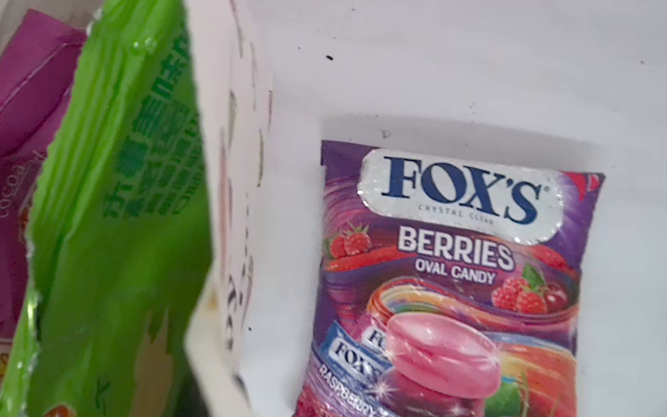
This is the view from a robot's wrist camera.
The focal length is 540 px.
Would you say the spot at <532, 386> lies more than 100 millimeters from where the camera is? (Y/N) Y.
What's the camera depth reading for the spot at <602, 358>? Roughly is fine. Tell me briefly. It's about 319 millimeters away.
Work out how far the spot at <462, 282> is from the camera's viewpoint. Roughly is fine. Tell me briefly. The camera is 285 millimeters from the spot at <462, 282>.
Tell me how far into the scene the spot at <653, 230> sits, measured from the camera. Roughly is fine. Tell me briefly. About 322 millimeters.
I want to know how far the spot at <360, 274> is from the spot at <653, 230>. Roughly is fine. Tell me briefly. 151 millimeters or so.
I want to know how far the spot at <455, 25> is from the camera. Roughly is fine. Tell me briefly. Somewhere near 325 millimeters.
